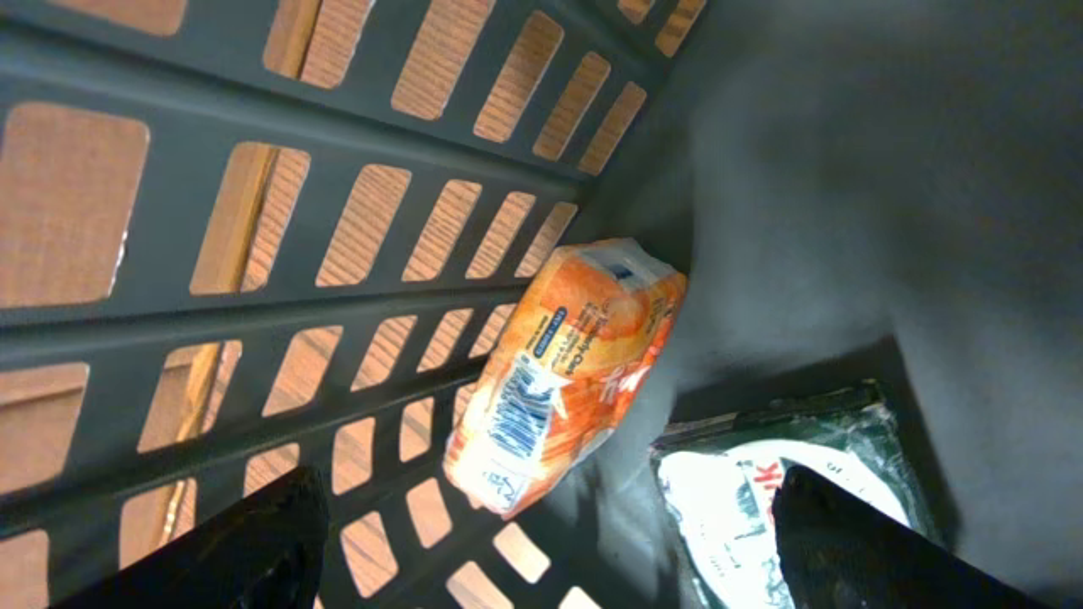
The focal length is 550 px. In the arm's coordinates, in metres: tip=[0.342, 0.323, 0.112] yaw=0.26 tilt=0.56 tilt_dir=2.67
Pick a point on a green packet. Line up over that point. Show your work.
Green packet: at (723, 455)
Going straight down, the gripper lands at: (661, 385)
Gap right in the image ~ 0.022 m
Gap up in the image ~ -0.011 m
Image right, in the arm's axes = (cos(yaw), sin(yaw)) = (cos(0.26), sin(0.26)) = (0.966, 0.257)
Image up, in the arm's axes = (-sin(yaw), cos(yaw)) = (-0.257, 0.966)
Move = gap right * image right + gap up * image up = 0.022 * (0.966, 0.257) + (-0.011) * (-0.257, 0.966) = (0.024, -0.005) m
Target = tip + move = (0.342, 0.323) + (0.024, -0.005) = (0.366, 0.318) m
Length of the move = sqrt(0.024**2 + (-0.005)**2) = 0.025 m
Lined up before moving (within 0.02 m)? 0.025 >= 0.02, so no
